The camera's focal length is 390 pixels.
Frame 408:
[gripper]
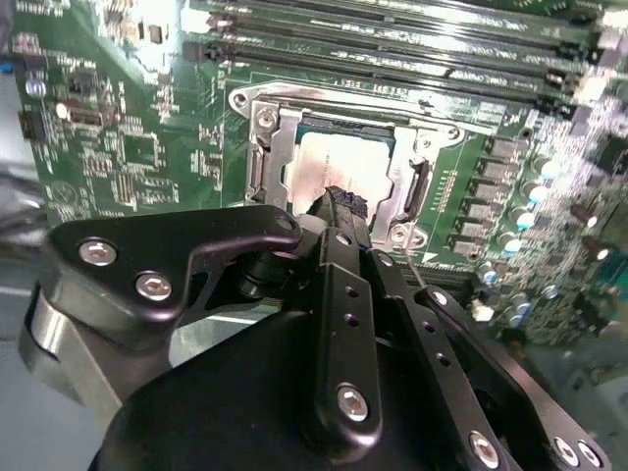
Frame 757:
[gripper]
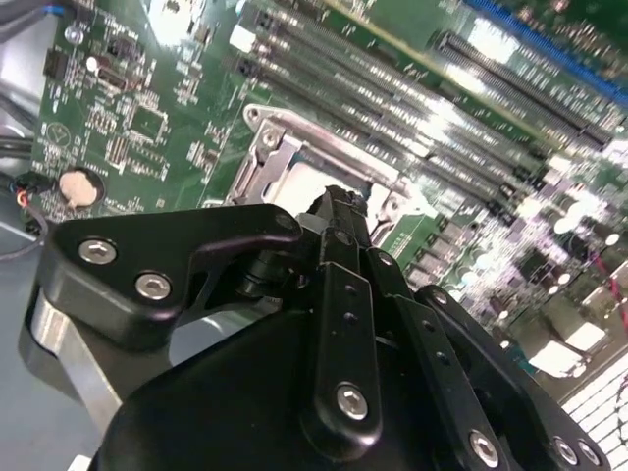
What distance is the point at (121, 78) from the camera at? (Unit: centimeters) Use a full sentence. In this image, the depth of the point at (121, 78) is roughly 17 cm.
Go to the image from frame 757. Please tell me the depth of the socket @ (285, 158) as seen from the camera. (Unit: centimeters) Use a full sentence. The socket @ (285, 158) lies at roughly 19 cm from the camera.
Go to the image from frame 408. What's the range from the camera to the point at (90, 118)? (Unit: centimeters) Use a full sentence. The distance from the camera to the point at (90, 118) is 16 cm.
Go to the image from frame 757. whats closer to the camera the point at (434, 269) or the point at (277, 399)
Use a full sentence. Out of the point at (434, 269) and the point at (277, 399), closest to the camera is the point at (277, 399).
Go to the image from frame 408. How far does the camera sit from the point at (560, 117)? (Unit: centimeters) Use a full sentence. From the lens, the point at (560, 117) is about 16 cm away.
